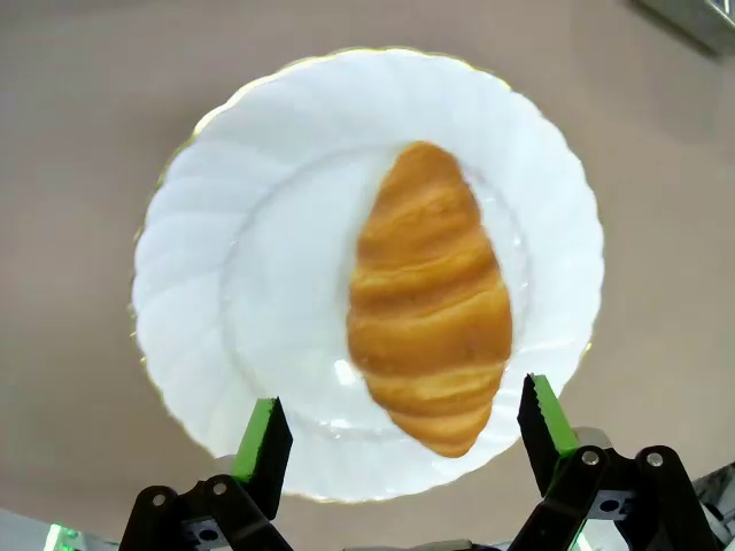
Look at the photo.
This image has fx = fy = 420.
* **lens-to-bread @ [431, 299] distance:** 14.8 centimeters.
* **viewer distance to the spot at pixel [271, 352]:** 18.4 centimeters.
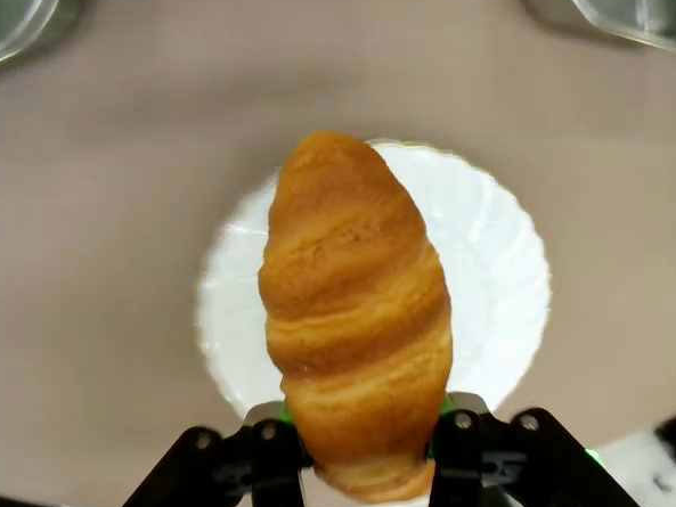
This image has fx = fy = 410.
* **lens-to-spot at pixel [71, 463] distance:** 28.7 centimeters.
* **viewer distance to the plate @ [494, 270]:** 24.4 centimeters.
